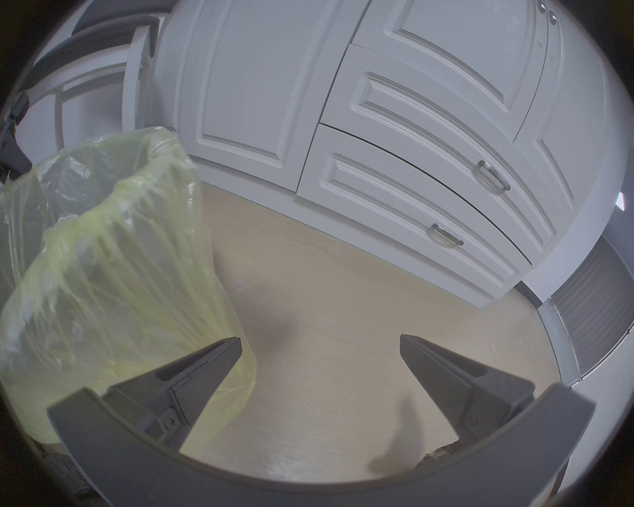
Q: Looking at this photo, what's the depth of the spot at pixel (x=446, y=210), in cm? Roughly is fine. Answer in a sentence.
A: From where the picture was taken, the spot at pixel (x=446, y=210) is about 34 centimetres away.
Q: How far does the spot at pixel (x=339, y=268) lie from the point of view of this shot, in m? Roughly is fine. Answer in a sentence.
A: The spot at pixel (x=339, y=268) lies at roughly 0.41 metres from the camera.
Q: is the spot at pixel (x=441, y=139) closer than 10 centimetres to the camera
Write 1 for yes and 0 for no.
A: 0
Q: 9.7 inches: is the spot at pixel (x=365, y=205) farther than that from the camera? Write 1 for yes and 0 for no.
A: 1
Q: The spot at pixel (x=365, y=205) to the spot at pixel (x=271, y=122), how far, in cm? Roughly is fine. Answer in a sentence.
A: The segment joining the spot at pixel (x=365, y=205) and the spot at pixel (x=271, y=122) has a length of 30 centimetres.
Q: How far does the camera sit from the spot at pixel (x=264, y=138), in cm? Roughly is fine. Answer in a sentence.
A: The spot at pixel (x=264, y=138) is at a depth of 36 centimetres.
